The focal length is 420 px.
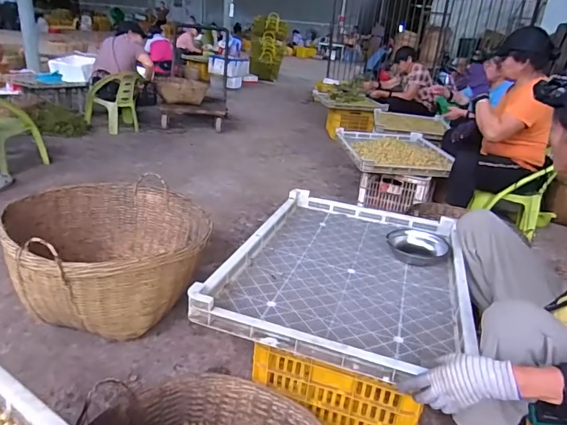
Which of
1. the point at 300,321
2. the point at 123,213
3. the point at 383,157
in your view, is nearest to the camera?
the point at 300,321

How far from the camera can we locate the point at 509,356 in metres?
0.738

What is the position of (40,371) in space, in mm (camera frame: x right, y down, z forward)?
(-639, 418, 1108)

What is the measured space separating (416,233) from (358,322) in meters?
0.420

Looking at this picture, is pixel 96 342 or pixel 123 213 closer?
pixel 96 342

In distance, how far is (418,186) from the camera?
6.444 feet

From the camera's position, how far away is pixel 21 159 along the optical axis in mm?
2325

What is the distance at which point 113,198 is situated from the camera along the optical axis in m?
1.509

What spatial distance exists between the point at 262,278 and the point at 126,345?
19.33 inches

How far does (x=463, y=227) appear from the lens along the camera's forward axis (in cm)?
121.0

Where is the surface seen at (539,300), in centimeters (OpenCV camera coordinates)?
(65.0, 22.3, 106.7)

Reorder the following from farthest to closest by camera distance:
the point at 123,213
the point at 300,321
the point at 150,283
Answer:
the point at 123,213 → the point at 150,283 → the point at 300,321

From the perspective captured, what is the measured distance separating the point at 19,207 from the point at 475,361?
1309 mm

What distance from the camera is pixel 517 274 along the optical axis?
3.642 ft

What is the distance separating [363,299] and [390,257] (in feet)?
0.775

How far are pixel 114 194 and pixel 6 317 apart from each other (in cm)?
50.7

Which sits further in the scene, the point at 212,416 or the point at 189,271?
the point at 189,271

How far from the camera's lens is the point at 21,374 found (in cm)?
108.9

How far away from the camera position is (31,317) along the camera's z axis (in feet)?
4.124

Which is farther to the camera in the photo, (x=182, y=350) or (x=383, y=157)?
(x=383, y=157)

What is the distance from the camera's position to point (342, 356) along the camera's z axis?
0.789 metres

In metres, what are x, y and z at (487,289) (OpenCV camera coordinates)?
(0.555, 0.209, 1.143)

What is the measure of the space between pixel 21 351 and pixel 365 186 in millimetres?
1562
